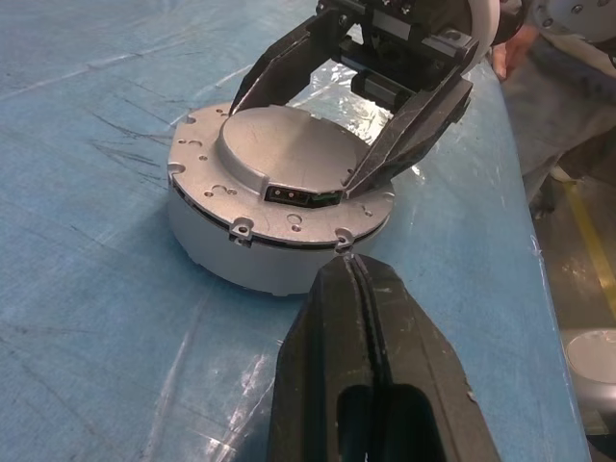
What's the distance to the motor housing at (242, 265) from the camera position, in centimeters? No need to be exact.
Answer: Somewhere near 13 cm.
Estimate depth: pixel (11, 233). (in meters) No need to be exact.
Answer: 0.14 m, roughly.
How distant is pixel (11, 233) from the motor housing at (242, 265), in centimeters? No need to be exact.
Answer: That's roughly 9 cm.
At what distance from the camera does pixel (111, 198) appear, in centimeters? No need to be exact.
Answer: Depth: 16 cm.
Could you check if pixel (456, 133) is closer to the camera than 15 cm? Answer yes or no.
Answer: No
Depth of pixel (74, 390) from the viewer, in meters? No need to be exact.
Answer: Pixel (74, 390) sits about 0.11 m away.
